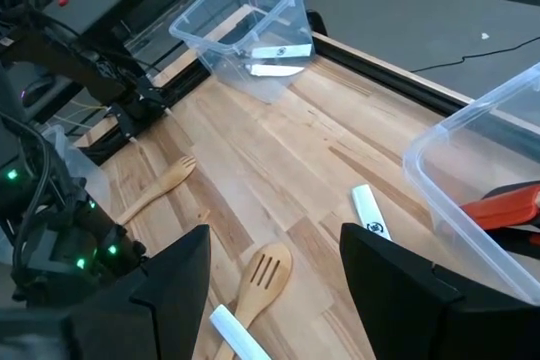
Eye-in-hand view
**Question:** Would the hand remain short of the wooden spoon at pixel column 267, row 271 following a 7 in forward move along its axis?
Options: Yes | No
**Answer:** Yes

